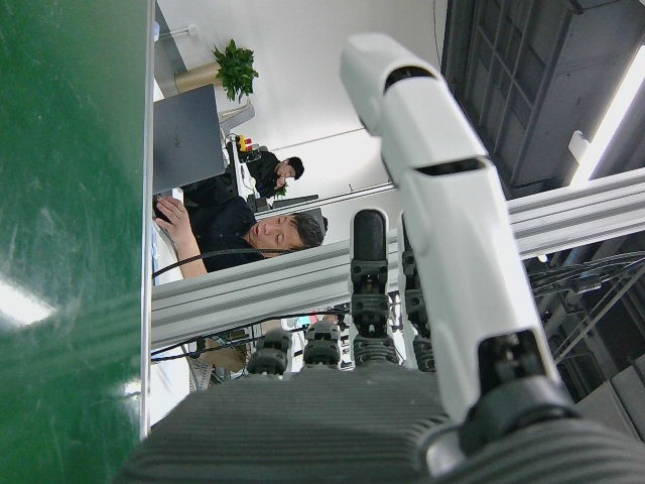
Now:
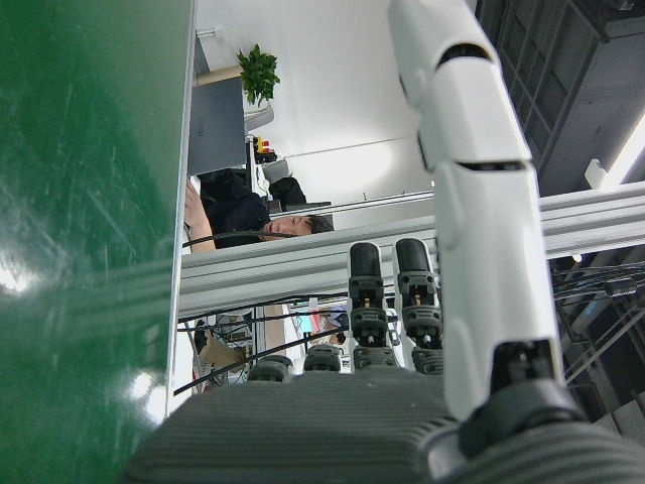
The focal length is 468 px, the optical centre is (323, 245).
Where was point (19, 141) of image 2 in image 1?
out of view
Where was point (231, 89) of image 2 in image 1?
[204, 97]
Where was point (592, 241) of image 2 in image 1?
[559, 241]
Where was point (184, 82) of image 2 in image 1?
[145, 120]
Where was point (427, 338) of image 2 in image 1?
hidden
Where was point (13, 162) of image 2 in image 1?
out of view
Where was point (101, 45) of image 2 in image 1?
[45, 122]
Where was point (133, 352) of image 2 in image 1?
[104, 418]
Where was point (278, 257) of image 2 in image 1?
[255, 280]
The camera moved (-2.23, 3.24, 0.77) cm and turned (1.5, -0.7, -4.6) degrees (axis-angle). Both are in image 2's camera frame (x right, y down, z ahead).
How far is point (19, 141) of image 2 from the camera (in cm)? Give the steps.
Match in image 1: out of view, so can't triangulate
Estimated depth: about 15.3 cm
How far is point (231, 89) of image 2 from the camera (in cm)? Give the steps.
Match in image 1: (204, 97)
Lens distortion: small
Corrected for the turn = (204, 97) rotated by (-1.5, 0.7, 4.6) degrees = (223, 102)
Parallax in y = 102 - 89 = 13 px
Pixels from centre = 102 - 245 = -143 px
Depth = (focal length * move down - pixels from centre * move ahead) / parallax = (468 * 3.24 - (-143) * 0.77) / 13 = (1516.32 - (-110.11)) / 13 = 1626.43 / 13 = 125.1 cm
